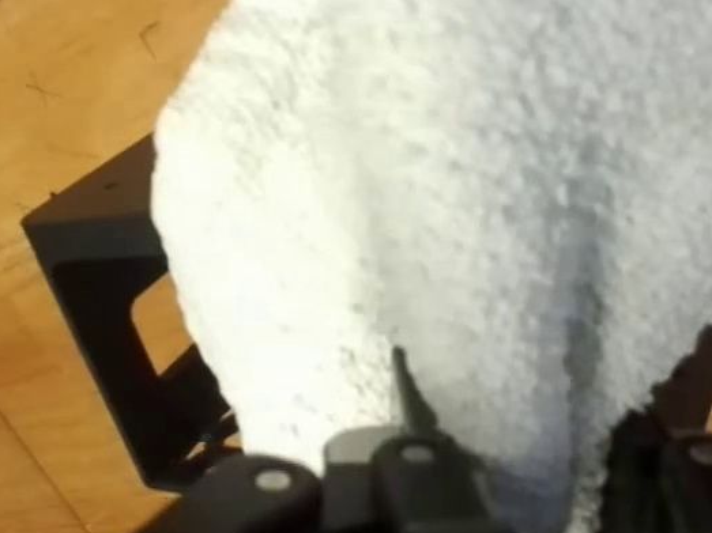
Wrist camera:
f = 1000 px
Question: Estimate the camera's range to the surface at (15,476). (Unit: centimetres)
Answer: 55.4 cm

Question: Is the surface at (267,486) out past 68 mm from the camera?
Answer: yes

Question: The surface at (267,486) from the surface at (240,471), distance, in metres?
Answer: 0.005 m

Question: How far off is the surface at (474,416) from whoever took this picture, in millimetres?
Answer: 128 mm

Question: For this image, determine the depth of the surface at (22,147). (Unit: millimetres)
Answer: 415 mm

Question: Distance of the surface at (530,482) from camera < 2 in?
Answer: no

